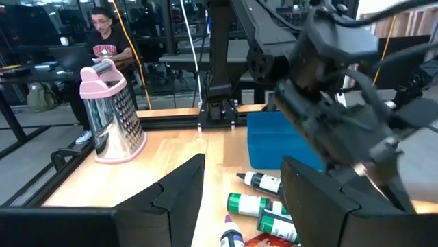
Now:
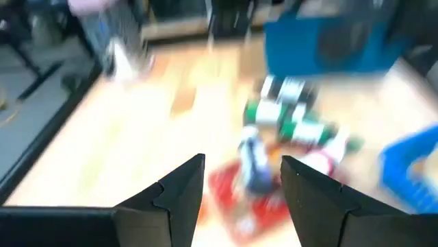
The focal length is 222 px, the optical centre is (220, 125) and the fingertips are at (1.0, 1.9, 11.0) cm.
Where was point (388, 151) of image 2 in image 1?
out of view
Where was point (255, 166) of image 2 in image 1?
out of view
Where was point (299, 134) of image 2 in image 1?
[277, 228]
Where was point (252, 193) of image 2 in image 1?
out of view
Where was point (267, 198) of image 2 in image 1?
out of view
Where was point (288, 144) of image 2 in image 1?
[268, 236]
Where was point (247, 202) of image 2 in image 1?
out of view
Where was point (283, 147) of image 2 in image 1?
[263, 239]
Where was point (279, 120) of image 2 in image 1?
[259, 213]
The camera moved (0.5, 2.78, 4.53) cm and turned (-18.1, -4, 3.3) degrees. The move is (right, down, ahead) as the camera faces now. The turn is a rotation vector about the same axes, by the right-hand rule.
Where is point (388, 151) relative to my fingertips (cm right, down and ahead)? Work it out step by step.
Same point in image 1: out of view, so can't triangulate
Depth: about 26.1 cm
Right of the camera: about 19.9 cm
Down from the camera: about 3.1 cm
From the fingertips = (right, down, depth) - fingertips = (19.9, 3.1, 26.1) - (1.0, 1.9, 11.0) = (18.9, 1.2, 15.1) cm
Is that point where the fingertips would close? no
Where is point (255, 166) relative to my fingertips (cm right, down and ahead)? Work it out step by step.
Same point in image 1: out of view, so can't triangulate
Depth: about 28.5 cm
Right of the camera = (x - centre x) * depth / focal length = (255 - 220) * 28.5 / 222 = 4.5 cm
Down from the camera = (y - centre y) * depth / focal length = (166 - 125) * 28.5 / 222 = 5.3 cm
From the fingertips = (right, down, depth) - fingertips = (4.5, 5.3, 28.5) - (1.0, 1.9, 11.0) = (3.5, 3.4, 17.5) cm
Is that point where the fingertips would close? no
